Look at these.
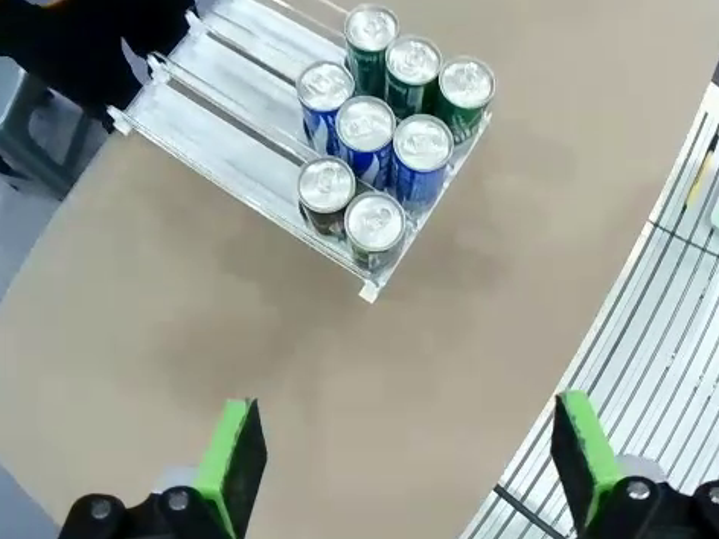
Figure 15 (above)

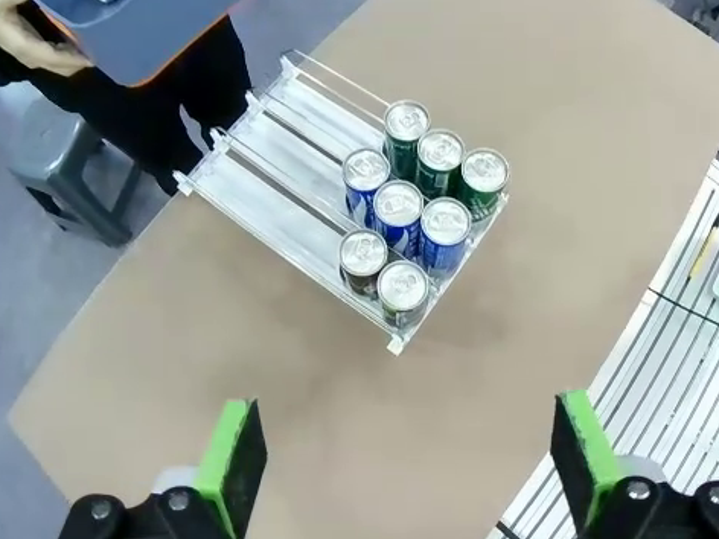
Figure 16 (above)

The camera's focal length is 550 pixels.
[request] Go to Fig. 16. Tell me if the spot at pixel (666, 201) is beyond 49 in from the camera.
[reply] no
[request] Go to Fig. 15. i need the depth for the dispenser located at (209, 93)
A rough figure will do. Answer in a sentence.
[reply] The distance between the lens and the dispenser located at (209, 93) is 24 in.
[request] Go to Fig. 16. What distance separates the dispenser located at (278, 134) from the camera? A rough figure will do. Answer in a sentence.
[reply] From the look of it, the dispenser located at (278, 134) is 29 in from the camera.
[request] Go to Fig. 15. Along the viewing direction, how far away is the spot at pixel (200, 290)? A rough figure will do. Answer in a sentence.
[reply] The scene depth at the spot at pixel (200, 290) is 23 in.
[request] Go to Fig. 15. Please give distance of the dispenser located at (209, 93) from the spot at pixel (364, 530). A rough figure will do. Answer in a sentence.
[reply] The 3D distance between the dispenser located at (209, 93) and the spot at pixel (364, 530) comes to 21 in.
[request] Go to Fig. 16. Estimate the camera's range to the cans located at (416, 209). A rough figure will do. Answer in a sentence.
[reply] Seen from the camera, the cans located at (416, 209) lie at a depth of 22 in.
